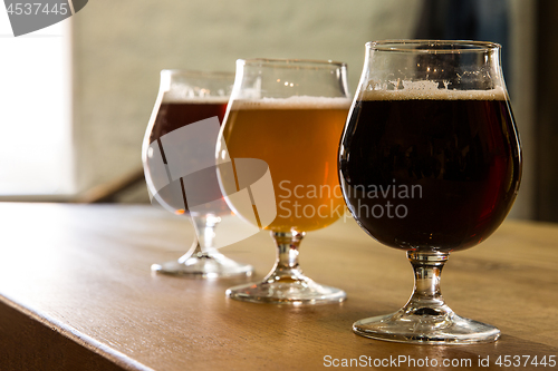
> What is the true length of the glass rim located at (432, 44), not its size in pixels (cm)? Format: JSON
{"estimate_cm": 7}
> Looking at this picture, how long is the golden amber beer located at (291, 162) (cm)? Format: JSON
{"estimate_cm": 15}
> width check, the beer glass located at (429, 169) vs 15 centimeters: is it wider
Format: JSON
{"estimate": false}
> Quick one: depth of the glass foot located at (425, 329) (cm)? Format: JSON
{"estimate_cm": 54}
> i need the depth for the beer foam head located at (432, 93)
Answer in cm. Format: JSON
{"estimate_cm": 55}
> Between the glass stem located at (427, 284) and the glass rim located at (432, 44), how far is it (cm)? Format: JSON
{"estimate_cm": 13}
